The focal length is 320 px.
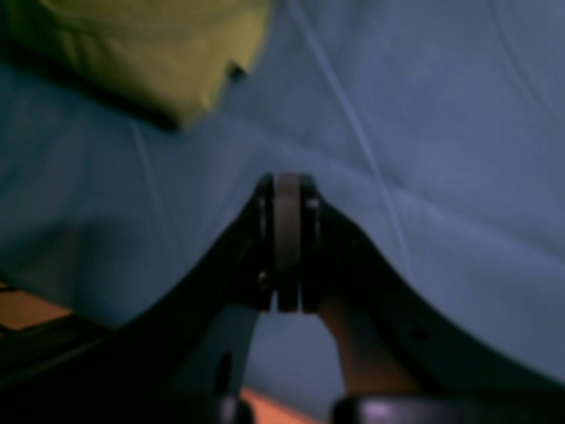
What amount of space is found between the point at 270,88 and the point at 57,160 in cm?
15.4

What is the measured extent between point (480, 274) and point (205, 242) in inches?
7.28

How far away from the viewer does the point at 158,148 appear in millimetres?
224

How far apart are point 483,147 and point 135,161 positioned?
238mm

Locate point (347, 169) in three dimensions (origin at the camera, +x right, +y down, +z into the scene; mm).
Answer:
(44, -29, 218)

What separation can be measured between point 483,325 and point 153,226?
228 millimetres

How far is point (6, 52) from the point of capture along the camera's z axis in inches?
9.13

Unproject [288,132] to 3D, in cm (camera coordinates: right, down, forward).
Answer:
(0.4, -5.4, 22.1)

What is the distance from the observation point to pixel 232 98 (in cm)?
22.4

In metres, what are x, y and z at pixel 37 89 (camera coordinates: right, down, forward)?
(-0.171, -0.086, 0.230)

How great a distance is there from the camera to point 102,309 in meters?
0.219

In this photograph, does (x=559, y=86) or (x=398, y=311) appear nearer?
(x=398, y=311)

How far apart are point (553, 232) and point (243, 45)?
0.807 feet

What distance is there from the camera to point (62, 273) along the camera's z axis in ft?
0.723

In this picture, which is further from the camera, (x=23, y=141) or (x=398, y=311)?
(x=23, y=141)

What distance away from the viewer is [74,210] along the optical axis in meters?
0.223

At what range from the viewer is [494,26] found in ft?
0.724

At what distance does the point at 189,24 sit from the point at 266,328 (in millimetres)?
204

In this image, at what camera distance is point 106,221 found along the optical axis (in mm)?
221

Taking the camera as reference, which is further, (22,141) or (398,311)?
(22,141)

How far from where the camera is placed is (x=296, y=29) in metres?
0.226
